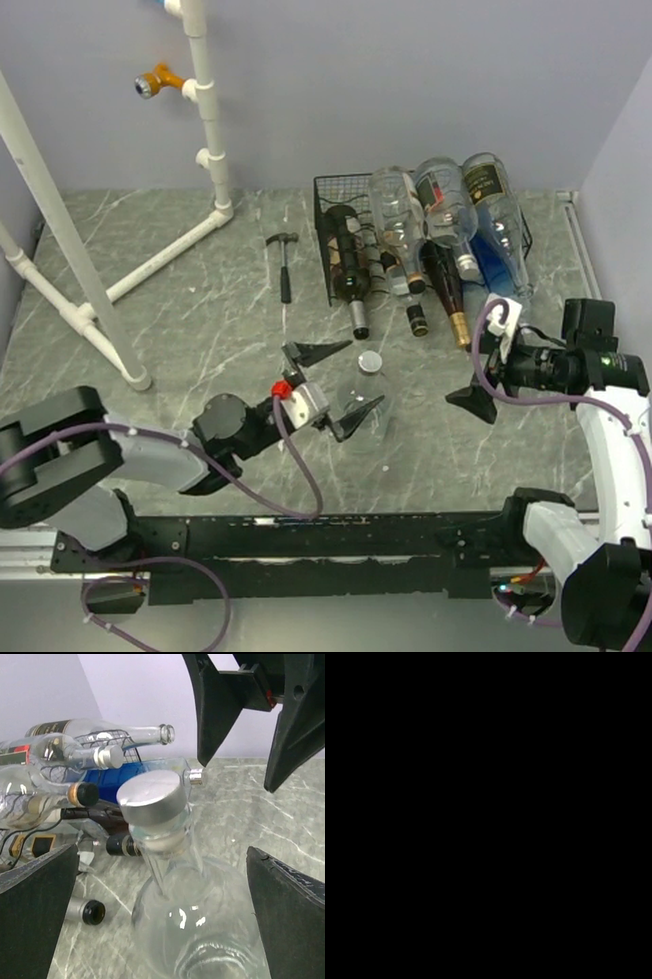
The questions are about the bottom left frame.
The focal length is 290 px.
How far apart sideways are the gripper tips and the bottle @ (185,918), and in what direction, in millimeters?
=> 14 millimetres right
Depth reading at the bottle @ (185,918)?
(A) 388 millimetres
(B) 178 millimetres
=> (B) 178 millimetres
